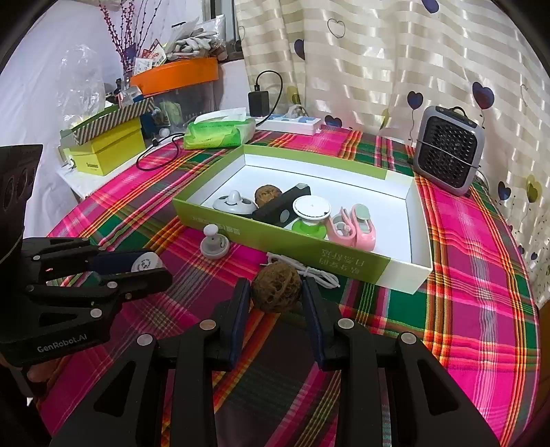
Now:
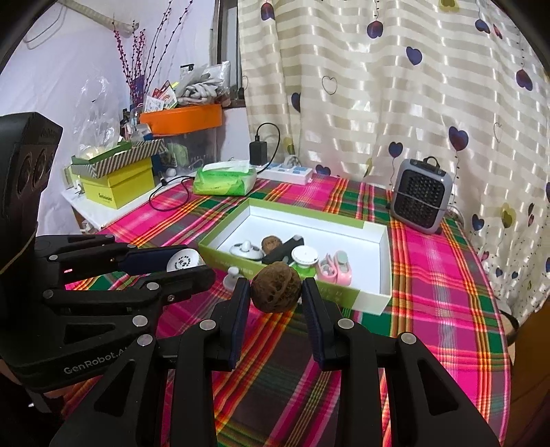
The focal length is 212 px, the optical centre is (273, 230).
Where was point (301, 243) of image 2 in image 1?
[307, 192]
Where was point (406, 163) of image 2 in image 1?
[431, 109]
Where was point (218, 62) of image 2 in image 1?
[212, 17]
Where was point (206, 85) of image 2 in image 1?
[198, 39]
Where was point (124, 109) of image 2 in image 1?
[118, 79]
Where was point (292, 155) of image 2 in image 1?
[297, 105]
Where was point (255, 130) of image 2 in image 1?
[254, 80]
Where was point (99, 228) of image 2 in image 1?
[83, 197]
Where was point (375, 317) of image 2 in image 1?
[408, 297]
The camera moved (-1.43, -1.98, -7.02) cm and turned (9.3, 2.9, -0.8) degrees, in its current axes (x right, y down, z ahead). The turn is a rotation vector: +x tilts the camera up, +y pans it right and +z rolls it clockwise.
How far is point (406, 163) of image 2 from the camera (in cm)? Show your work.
Same point in image 1: (431, 109)
Lens distortion: too large to triangulate
Estimated depth: about 33.6 cm
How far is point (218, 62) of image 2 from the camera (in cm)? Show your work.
Same point in image 1: (212, 17)
Lens distortion: too large to triangulate
Estimated depth: about 55.8 cm
